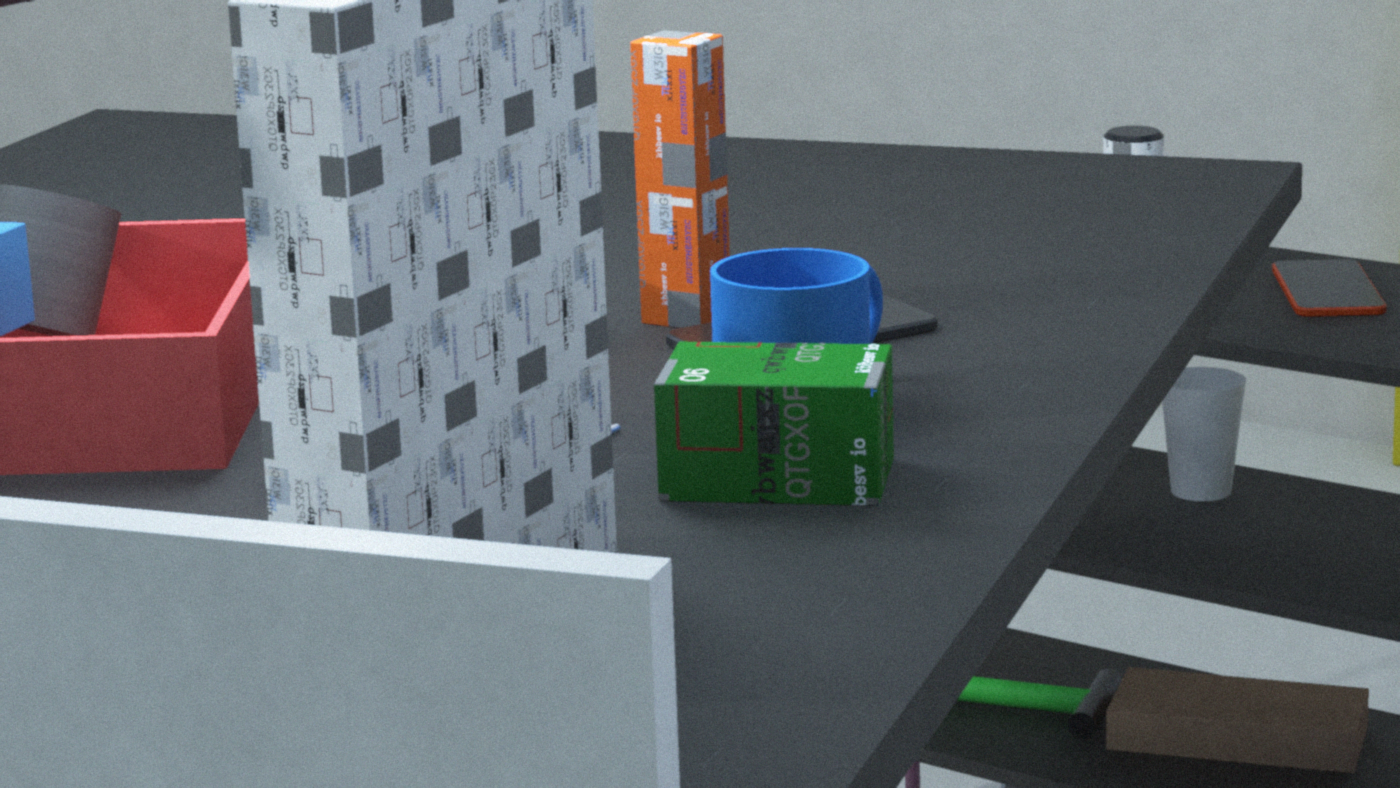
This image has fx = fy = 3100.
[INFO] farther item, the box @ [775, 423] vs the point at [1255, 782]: point at [1255, 782]
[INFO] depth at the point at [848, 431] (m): 1.58
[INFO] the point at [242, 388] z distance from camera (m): 1.74
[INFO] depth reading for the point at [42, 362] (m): 1.66
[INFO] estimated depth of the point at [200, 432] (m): 1.67
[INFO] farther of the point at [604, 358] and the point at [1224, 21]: point at [1224, 21]
